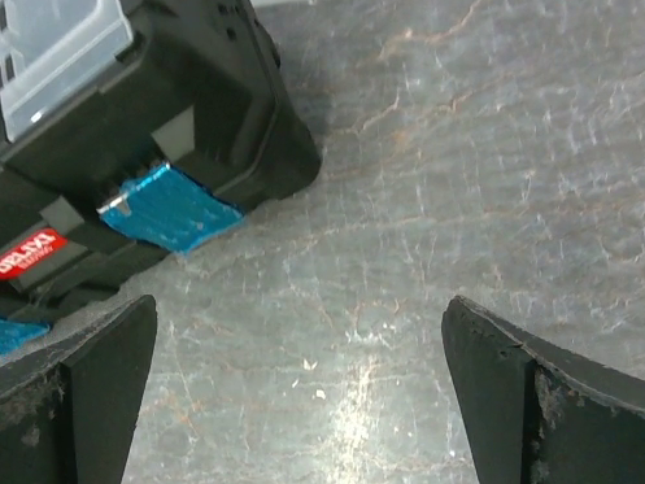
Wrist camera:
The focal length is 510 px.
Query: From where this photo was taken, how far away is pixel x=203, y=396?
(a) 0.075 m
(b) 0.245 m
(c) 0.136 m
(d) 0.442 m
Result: (d) 0.442 m
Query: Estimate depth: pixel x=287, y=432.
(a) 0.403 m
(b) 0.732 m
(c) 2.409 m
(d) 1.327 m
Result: (a) 0.403 m
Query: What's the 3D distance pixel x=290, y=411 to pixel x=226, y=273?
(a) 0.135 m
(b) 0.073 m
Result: (a) 0.135 m
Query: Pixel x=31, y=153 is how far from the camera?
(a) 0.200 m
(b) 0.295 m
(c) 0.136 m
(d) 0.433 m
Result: (b) 0.295 m
